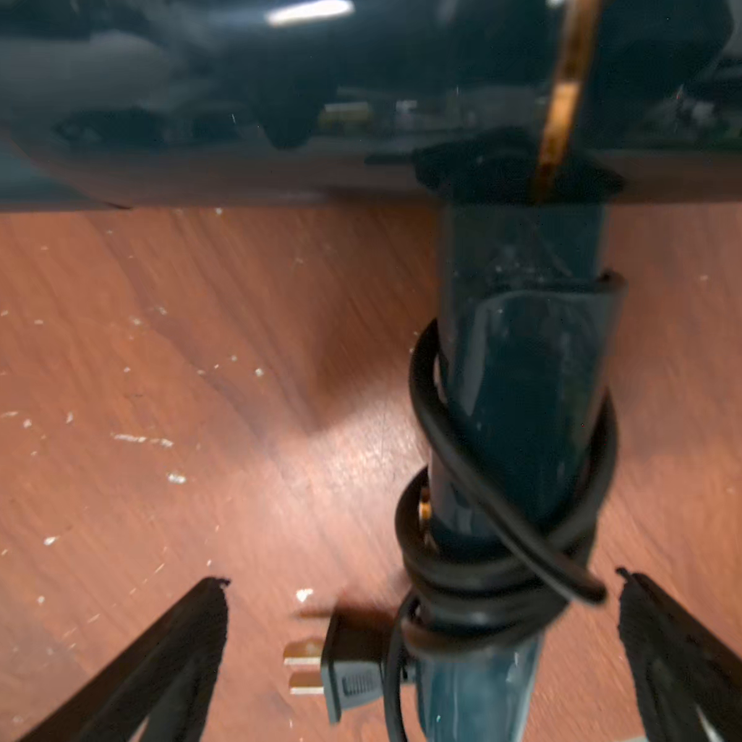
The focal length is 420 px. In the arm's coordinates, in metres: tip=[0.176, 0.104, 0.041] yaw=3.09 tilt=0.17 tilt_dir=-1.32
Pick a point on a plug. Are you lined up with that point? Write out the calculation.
Plug: pixel (344, 660)
Where the gripper would land: (433, 512)
Gap right in the image ≈ -0.028 m
Gap up in the image ≈ -0.052 m
Image right, in the arm's axes = (cos(yaw), sin(yaw)) = (cos(3.09), sin(3.09)) = (-0.999, 0.052)
Image up, in the arm's axes = (-sin(yaw), cos(yaw)) = (-0.052, -0.999)
Move = gap right × image right + gap up × image up = -0.028 × (-0.999, 0.052) + (-0.052) × (-0.052, -0.999) = (0.031, 0.050) m
Target = tip + move = (0.176, 0.104) + (0.031, 0.050) = (0.207, 0.154) m
Distance to move = √(0.031² + 0.050²) = 0.059 m
Lined up (within 0.02 m)? 0.059 ≥ 0.02, so no
